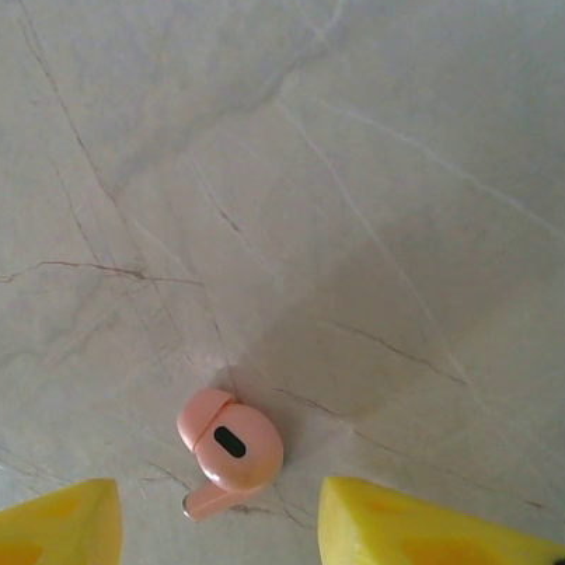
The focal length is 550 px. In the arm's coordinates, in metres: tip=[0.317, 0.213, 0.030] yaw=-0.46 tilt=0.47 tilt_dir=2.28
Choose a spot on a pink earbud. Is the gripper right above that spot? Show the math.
Pink earbud: at (236, 445)
Spot straight below the gripper: (241, 474)
Gap right in the picture ≈ -0.001 m
Gap up in the picture ≈ 0.005 m
Picture right, in the arm's axes = (cos(yaw), sin(yaw)) = (cos(-0.46), sin(-0.46)) = (0.896, -0.444)
Picture up, in the arm's axes = (-sin(yaw), cos(yaw)) = (0.444, 0.896)
Move = gap right × picture right + gap up × picture up = -0.001 × (0.896, -0.444) + 0.005 × (0.444, 0.896) = (0.001, 0.005) m
New position = tip + move = (0.317, 0.213) + (0.001, 0.005) = (0.318, 0.218) m
Distance to move = √(0.001² + 0.005²) = 0.005 m
Lined up (within 0.02 m)? 0.005 < 0.02, so yes
